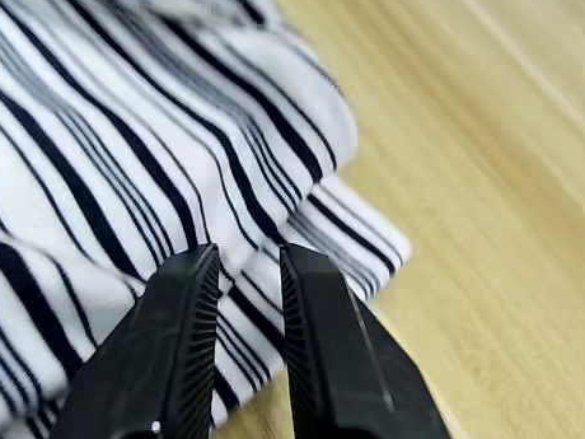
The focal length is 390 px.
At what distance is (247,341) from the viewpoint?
104 millimetres

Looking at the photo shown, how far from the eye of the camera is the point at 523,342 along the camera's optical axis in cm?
14.0

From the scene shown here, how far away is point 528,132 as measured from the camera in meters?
0.21

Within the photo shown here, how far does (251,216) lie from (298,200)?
1.7 centimetres

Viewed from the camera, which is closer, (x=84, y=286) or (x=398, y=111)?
(x=84, y=286)

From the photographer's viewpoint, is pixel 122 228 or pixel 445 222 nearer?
pixel 122 228

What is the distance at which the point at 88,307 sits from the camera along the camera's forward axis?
7.9cm

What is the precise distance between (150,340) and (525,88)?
0.800ft

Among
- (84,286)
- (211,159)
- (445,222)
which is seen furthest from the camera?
(445,222)

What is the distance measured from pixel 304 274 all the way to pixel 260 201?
0.04 metres

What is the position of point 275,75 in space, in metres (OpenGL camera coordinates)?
(-0.006, 0.047, -0.129)

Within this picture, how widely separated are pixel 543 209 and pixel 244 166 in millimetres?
142

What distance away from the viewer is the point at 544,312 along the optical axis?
0.15 m

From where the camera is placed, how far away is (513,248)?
0.16 m

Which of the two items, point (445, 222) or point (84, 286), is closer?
point (84, 286)

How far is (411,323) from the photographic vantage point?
12.4 cm

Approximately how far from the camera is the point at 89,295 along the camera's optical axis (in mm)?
80

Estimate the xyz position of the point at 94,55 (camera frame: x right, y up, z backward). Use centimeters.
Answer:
(-6.1, 5.1, -11.5)

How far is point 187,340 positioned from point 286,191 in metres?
0.07

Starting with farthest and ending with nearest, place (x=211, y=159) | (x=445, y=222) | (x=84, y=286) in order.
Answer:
(x=445, y=222), (x=211, y=159), (x=84, y=286)

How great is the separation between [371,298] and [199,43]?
0.10 m

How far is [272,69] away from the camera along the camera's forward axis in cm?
12.9

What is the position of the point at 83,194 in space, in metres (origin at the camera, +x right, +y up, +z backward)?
(-0.051, 0.006, -0.090)
